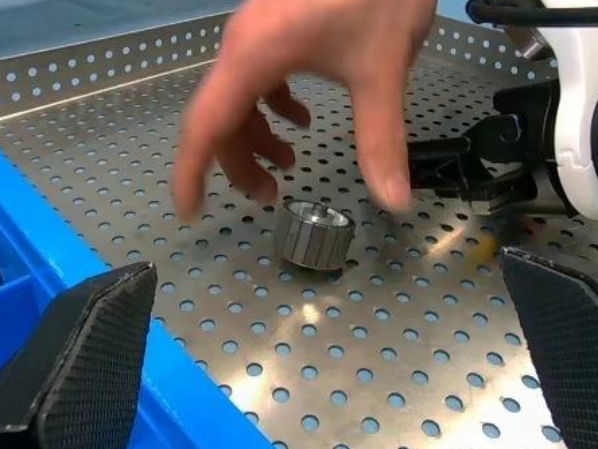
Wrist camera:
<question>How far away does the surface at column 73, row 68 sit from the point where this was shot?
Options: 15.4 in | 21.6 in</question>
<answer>15.4 in</answer>
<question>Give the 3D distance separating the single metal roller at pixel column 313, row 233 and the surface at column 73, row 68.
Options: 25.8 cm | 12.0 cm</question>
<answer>25.8 cm</answer>
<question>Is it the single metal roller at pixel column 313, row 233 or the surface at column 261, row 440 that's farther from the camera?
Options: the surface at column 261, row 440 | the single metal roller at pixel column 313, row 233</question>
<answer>the single metal roller at pixel column 313, row 233</answer>
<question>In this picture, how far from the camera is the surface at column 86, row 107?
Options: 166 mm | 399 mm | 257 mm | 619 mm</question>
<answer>399 mm</answer>
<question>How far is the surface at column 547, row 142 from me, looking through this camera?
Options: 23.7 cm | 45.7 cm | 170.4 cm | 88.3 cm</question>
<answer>23.7 cm</answer>
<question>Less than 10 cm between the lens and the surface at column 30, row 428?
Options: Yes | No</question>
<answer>Yes</answer>
